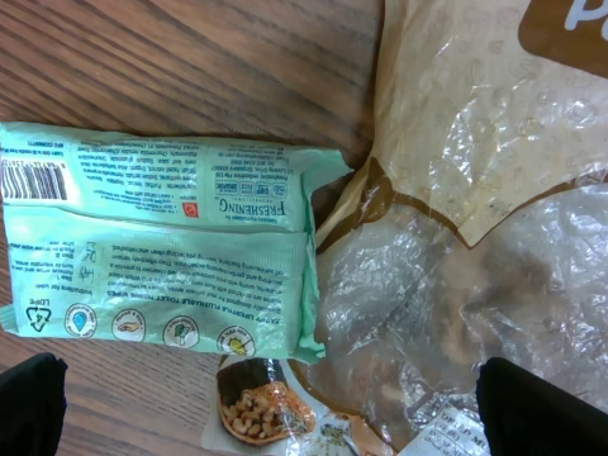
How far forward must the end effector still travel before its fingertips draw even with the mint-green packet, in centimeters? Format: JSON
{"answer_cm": 4.9}
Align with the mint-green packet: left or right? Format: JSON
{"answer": "left"}
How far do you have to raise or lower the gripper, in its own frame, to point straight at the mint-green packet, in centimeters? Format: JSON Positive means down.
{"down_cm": -1.7}
